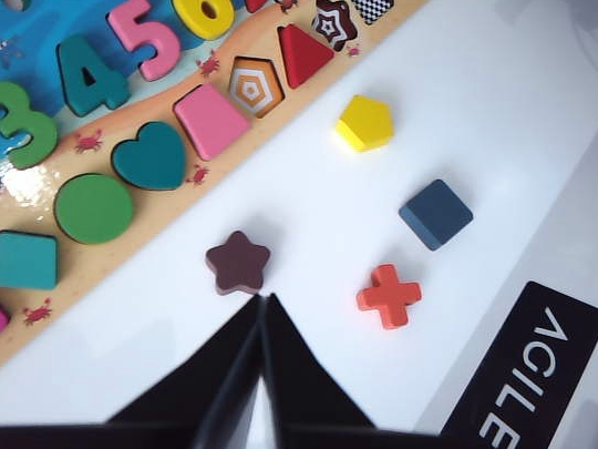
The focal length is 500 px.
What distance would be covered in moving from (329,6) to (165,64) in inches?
4.89

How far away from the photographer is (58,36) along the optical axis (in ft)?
0.84

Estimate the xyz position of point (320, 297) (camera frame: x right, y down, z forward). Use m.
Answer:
(0.012, 0.041, 0.279)

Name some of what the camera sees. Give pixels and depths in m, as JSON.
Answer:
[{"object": "worktop", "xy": [294, 226], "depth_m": 0.290}, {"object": "cube", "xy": [436, 212], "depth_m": 0.296}, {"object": "yellow pentagon", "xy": [365, 124], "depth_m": 0.307}, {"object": "star block", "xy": [236, 264], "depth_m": 0.267}]

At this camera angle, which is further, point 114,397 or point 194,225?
point 194,225

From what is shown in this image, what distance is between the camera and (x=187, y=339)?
0.847 feet

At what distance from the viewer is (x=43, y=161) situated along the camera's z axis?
248mm

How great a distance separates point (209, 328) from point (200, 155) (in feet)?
0.31

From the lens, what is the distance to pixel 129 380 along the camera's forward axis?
24.5 cm

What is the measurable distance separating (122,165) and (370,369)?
0.556 feet

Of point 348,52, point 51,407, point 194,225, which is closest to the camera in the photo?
point 51,407

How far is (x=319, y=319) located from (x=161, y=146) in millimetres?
127

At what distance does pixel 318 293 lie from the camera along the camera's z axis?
28.0 centimetres

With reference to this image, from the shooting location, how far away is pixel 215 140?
280mm

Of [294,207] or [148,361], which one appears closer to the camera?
[148,361]

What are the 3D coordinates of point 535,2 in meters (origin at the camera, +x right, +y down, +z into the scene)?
(0.192, -0.180, 0.414)

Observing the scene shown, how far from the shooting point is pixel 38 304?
0.24 meters

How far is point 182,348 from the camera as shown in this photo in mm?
256
